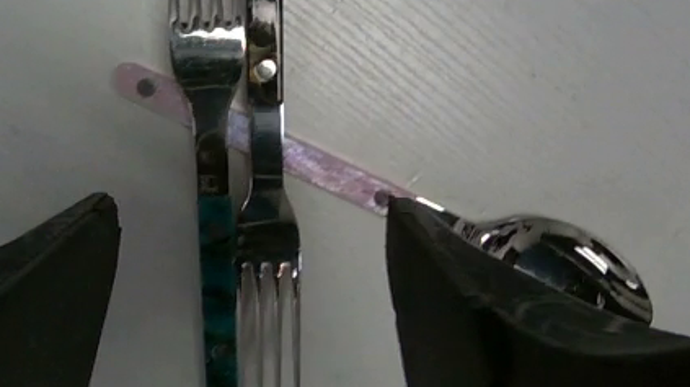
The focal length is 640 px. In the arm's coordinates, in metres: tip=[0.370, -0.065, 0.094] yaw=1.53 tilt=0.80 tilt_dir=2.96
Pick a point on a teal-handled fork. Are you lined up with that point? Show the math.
Teal-handled fork: pixel (206, 33)
Where the gripper would land if it went straight down: (227, 167)
Error right in the image ~ -0.007 m
Error up in the image ~ 0.045 m
Image right, in the arm's axes = (cos(yaw), sin(yaw)) = (cos(1.53), sin(1.53)) = (0.041, 0.999)
Image up, in the arm's axes = (-sin(yaw), cos(yaw)) = (-0.999, 0.041)
Move = error right * image right + error up * image up = -0.007 * (0.041, 0.999) + 0.045 * (-0.999, 0.041) = (-0.045, -0.005) m
Goal = tip + move = (0.370, -0.065) + (-0.045, -0.005) = (0.325, -0.070) m
Length of the move = sqrt((-0.045)**2 + (-0.005)**2) = 0.045 m
Lined up (within 0.02 m)? 0.045 >= 0.02, so no
